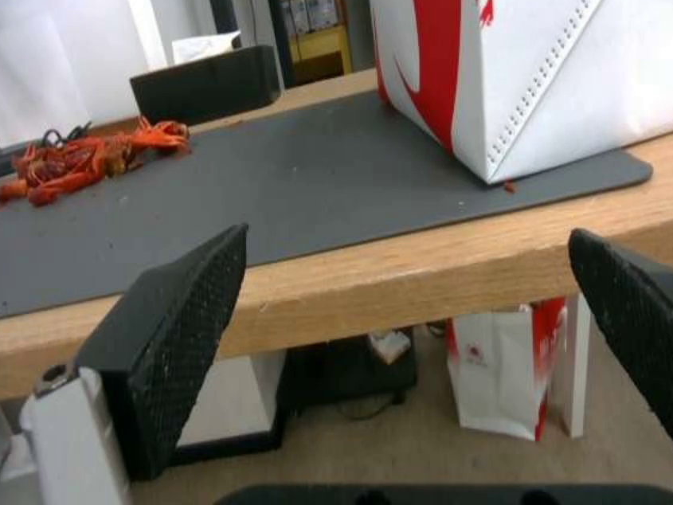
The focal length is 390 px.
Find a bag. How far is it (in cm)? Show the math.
Pixel: (501, 354)
Edges: (448, 350), (552, 369)
Size in pixels = √((552 − 448)² + (369 − 350)²) = 106 px
True size ≈ 25.7 cm
Depth = focal length × true size / size in pixels = 390 × 25.7 / 106 = 94.6 cm
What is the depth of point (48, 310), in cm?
22.5
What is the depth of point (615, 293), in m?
0.097
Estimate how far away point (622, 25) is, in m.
0.212
